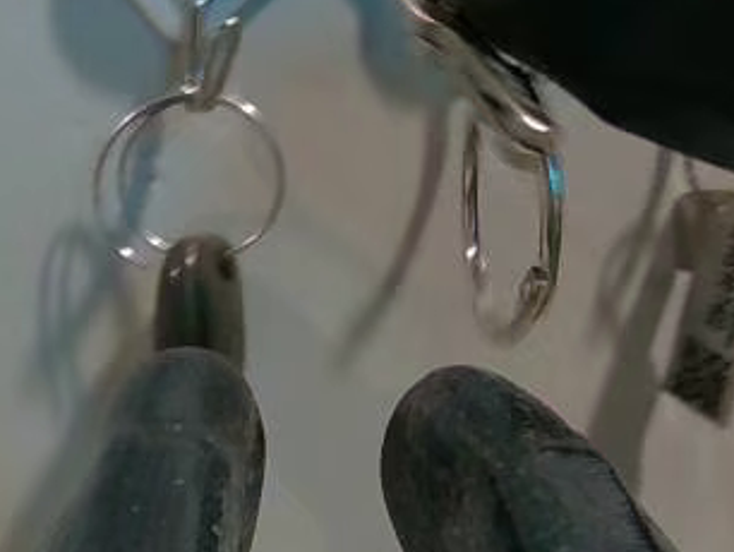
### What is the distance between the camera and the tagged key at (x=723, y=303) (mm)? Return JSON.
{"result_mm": 217}

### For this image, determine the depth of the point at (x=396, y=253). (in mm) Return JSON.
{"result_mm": 188}

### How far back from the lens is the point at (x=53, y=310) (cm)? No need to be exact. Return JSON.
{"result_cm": 16}

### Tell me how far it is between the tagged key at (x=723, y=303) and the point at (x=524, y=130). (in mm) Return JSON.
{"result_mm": 93}

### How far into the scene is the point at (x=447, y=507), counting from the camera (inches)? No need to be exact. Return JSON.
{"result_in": 3}

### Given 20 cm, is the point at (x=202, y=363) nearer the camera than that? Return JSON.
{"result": true}

